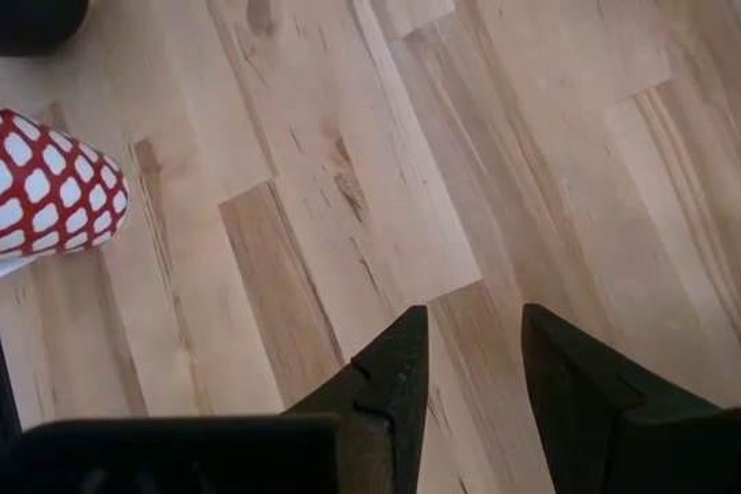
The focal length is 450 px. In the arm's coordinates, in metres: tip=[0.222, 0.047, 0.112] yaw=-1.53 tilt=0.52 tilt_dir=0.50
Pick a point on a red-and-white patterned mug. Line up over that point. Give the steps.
Red-and-white patterned mug: pixel (58, 184)
Where the gripper would land: (519, 309)
Offset right in the picture ≈ -0.233 m
Offset up in the picture ≈ 0.064 m
Picture right, in the arm's axes = (cos(yaw), sin(yaw)) = (cos(-1.53), sin(-1.53)) = (0.041, -0.999)
Picture up, in the arm's axes = (-sin(yaw), cos(yaw)) = (0.999, 0.041)
Move = offset right * picture right + offset up * picture up = -0.233 * (0.041, -0.999) + 0.064 * (0.999, 0.041) = (0.054, 0.235) m
Target = tip + move = (0.222, 0.047) + (0.054, 0.235) = (0.276, 0.282) m
Length of the move = sqrt(0.054^2 + 0.235^2) = 0.241 m
Lined up already (within 0.02 m)? 0.241 >= 0.02, so no
